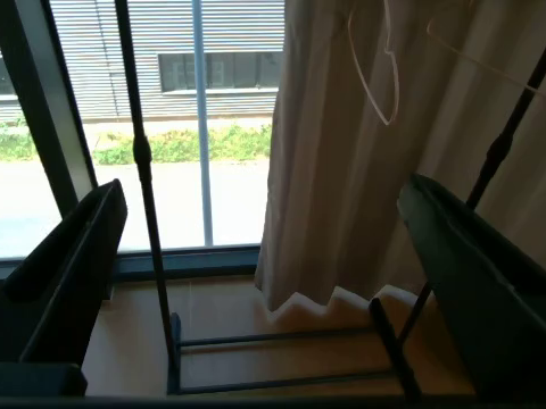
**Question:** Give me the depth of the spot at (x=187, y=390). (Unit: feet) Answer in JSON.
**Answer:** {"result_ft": 4.0}

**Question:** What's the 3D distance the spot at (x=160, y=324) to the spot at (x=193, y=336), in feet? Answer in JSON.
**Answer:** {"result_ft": 0.5}

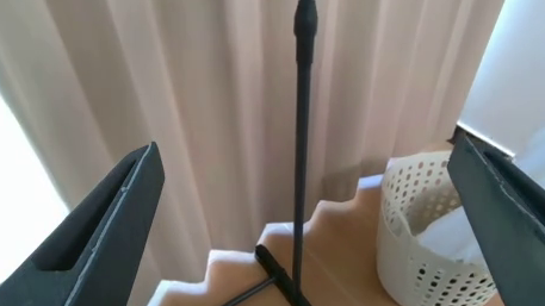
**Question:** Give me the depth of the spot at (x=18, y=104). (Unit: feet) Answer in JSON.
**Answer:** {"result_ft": 2.1}

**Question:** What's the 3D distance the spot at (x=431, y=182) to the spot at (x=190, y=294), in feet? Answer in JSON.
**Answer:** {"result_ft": 2.8}

